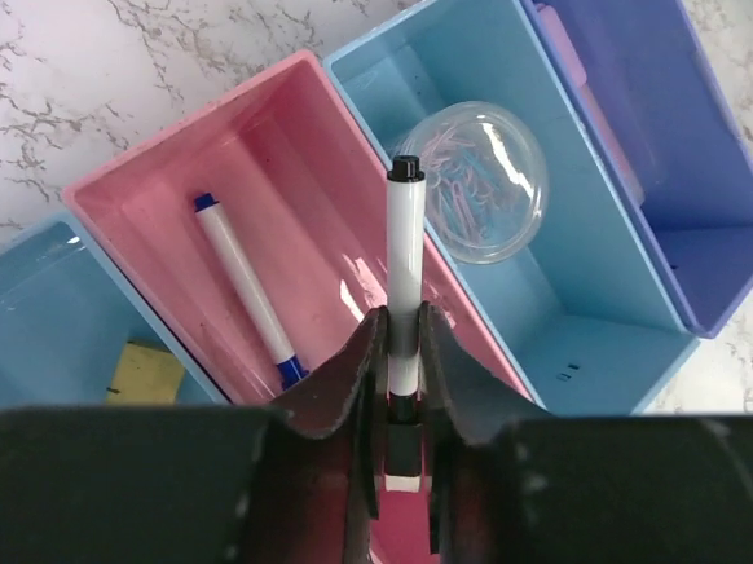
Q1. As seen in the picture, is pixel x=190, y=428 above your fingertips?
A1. no

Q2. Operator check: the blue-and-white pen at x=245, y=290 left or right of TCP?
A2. left

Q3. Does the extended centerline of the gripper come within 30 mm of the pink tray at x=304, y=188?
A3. no

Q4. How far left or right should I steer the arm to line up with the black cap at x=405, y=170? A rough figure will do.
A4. 1 mm right

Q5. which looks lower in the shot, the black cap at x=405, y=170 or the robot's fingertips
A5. the robot's fingertips

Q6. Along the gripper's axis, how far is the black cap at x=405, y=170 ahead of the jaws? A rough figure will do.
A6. 15 mm

